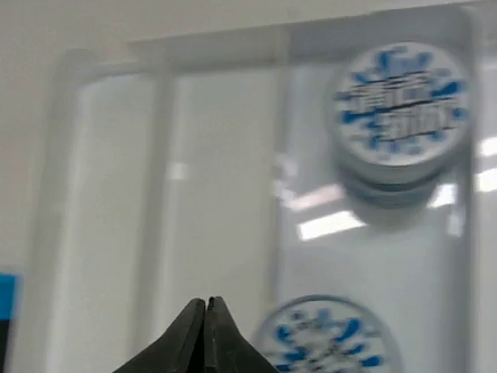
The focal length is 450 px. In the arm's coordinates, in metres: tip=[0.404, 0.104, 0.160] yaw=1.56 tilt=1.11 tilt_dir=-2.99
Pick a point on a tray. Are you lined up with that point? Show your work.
Tray: pixel (155, 178)
Spot straight below the gripper: (284, 324)
Gap right in the picture ≈ -0.082 m
Gap up in the picture ≈ 0.098 m
Picture right, in the arm's axes = (cos(yaw), sin(yaw)) = (cos(1.56), sin(1.56)) = (0.011, 1.000)
Picture up, in the arm's axes = (-sin(yaw), cos(yaw)) = (-1.000, 0.011)
Move = gap right × picture right + gap up × picture up = -0.082 × (0.011, 1.000) + 0.098 × (-1.000, 0.011) = (-0.099, -0.081) m
Goal = tip + move = (0.404, 0.104) + (-0.099, -0.081) = (0.305, 0.023) m
Length of the move = √((-0.099)² + (-0.081)²) = 0.128 m
Lined up (within 0.02 m)? 0.128 ≥ 0.02, so no
